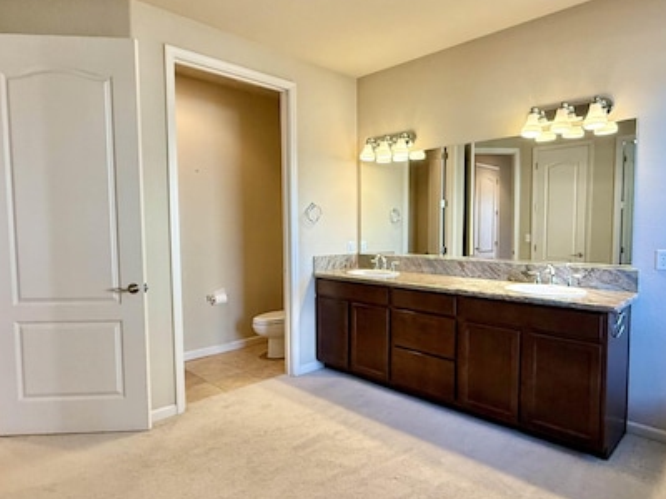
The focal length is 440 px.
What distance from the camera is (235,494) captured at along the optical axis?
7.08 ft

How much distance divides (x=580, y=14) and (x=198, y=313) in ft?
13.0

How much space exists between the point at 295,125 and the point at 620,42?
93.3 inches

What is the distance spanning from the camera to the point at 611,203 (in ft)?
8.18

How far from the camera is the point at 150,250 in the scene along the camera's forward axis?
3.02m

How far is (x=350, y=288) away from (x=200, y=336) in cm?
175

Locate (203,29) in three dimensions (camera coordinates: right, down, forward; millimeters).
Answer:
(-844, -1503, 3199)

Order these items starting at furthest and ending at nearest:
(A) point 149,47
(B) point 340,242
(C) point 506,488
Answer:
(B) point 340,242
(A) point 149,47
(C) point 506,488

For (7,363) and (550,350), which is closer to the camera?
(550,350)

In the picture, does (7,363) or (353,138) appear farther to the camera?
(353,138)

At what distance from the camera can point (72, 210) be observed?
2.82 meters

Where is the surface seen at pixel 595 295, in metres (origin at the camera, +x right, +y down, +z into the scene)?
(1.53, 0.27, 2.37)

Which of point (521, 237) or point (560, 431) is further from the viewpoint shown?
point (521, 237)

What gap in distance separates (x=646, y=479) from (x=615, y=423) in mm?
319

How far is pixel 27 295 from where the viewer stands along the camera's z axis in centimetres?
285

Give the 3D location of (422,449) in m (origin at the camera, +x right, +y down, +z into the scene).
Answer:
(0.52, 1.14, 2.44)

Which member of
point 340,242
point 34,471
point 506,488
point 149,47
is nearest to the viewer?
point 506,488

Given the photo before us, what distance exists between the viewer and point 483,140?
3176 millimetres

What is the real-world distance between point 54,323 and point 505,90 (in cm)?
324

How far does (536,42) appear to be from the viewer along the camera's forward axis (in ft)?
9.19

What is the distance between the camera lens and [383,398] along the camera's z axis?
3.21m

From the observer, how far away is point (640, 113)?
7.68ft

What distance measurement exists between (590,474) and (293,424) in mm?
1725
